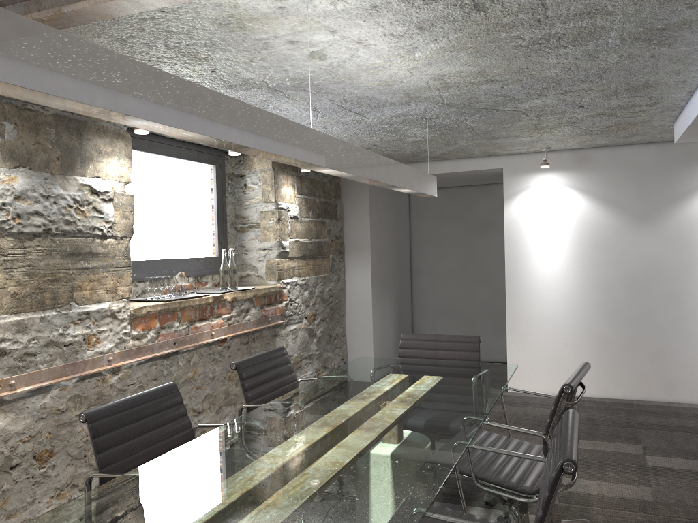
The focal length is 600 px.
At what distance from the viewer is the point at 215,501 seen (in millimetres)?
1577

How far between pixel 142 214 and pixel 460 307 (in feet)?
13.6

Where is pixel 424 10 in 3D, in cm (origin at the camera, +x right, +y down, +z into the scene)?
(25, -84, 203)

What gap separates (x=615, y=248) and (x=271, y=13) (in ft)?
13.3

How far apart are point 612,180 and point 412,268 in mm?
2686

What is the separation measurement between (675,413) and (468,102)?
307 centimetres

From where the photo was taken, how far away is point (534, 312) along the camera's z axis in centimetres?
539

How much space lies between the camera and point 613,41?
2391mm

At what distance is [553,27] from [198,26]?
1288 millimetres

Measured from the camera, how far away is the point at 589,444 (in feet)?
13.2

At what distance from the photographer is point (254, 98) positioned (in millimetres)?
3145

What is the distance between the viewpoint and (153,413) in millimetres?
2270

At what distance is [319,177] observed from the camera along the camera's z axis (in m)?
5.53

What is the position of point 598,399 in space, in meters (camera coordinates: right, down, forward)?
(2.13, 1.18, 5.15)

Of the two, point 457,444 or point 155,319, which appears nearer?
point 457,444

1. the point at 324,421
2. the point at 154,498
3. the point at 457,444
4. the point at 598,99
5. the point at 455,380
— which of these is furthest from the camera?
the point at 598,99

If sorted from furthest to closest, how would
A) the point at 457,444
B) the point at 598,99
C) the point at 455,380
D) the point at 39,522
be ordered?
the point at 598,99 > the point at 455,380 > the point at 457,444 > the point at 39,522

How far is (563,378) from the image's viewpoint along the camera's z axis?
5.31 m

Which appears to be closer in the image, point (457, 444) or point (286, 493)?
point (286, 493)

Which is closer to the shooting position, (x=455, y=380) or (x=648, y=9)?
(x=648, y=9)

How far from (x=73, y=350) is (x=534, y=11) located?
2488 mm

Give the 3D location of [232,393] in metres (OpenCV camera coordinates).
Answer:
(-0.81, 0.91, 4.18)

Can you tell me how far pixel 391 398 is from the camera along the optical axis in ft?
8.51
